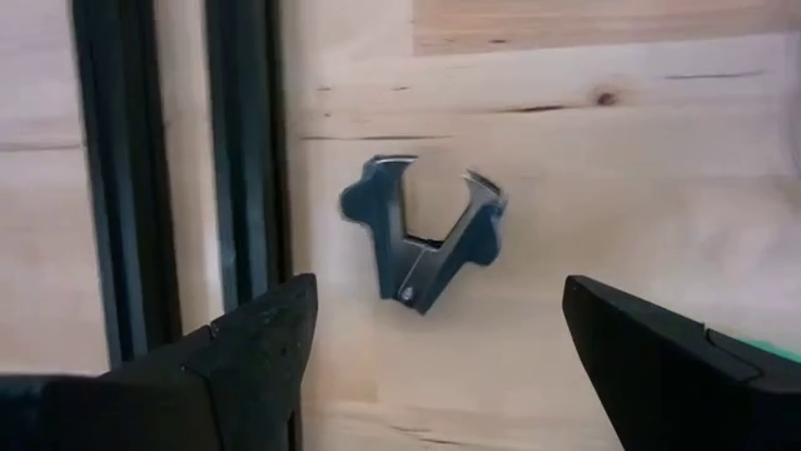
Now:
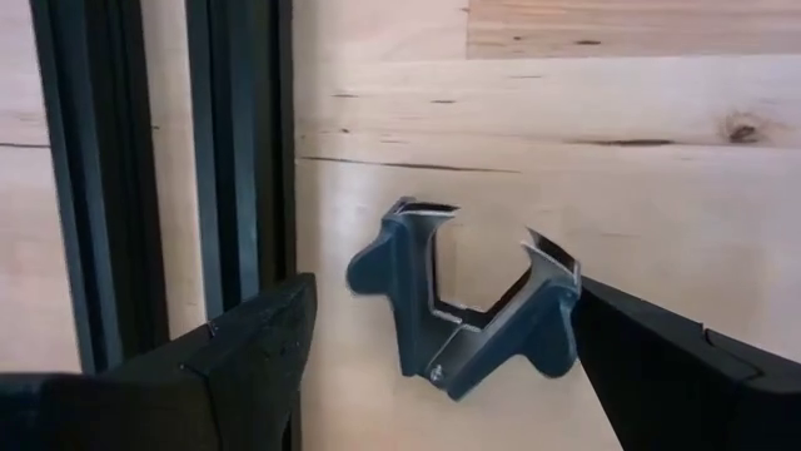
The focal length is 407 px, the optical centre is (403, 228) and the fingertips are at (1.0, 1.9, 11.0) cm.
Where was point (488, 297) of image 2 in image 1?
[444, 230]
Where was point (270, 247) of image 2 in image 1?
[272, 211]
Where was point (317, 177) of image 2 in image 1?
[307, 153]
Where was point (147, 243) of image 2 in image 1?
[166, 222]
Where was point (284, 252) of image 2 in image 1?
[282, 214]
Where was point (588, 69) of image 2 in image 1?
[500, 60]
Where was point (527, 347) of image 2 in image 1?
[472, 254]
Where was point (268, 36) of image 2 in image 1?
[266, 47]
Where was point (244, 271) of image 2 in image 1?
[253, 228]
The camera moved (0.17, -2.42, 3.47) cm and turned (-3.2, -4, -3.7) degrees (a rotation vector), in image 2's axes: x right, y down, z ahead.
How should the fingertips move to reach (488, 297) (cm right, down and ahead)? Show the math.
In image 1: (444, 230)
Lens distortion: small
Without the rotation = (444, 230) rotated by (3.2, 4, 3.7) degrees = (474, 211)
Parallax in y = 211 − 297 = -86 px
Pixels from centre = 211 − 228 = -17 px
Depth = (focal length × move down − pixels from centre × move ahead) / parallax = (407 × (-2.42) − (-17) × 3.47) / (-86) = (-984.94 − (-58.99)) / (-86) = -925.95 / (-86) = 10.8 cm
Right of the camera = (x − centre x) × depth / focal length = (488 − 403) × 10.8 / 407 = 2.3 cm
Down from the camera = (y − centre y) × depth / focal length = (297 − 228) × 10.8 / 407 = 1.8 cm
From the fingertips = (right, down, depth) − fingertips = (2.3, 1.8, 10.8) − (1.0, 1.9, 11.0) = (1.3, -0.1, -0.2) cm
Would closing now pinch that exact spot? yes
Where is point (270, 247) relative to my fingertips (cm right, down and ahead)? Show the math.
In image 1: (272, 211)
Lens distortion: small
Without the rotation = (272, 211) rotated by (3.2, 4, 3.7) degrees = (304, 181)
Parallax in y = 181 − 247 = -66 px
Pixels from centre = 181 − 228 = -47 px
Depth = (focal length × move down − pixels from centre × move ahead) / parallax = (407 × (-2.42) − (-47) × 3.47) / (-66) = (-984.94 − (-163.09)) / (-66) = -821.85 / (-66) = 12.5 cm
Right of the camera = (x − centre x) × depth / focal length = (270 − 403) × 12.5 / 407 = -4.1 cm
Down from the camera = (y − centre y) × depth / focal length = (247 − 228) × 12.5 / 407 = 0.6 cm
From the fingertips = (right, down, depth) − fingertips = (-4.1, 0.6, 12.5) − (1.0, 1.9, 11.0) = (-5.1, -1.3, 1.5) cm
Would closing now pinch that exact spot? no
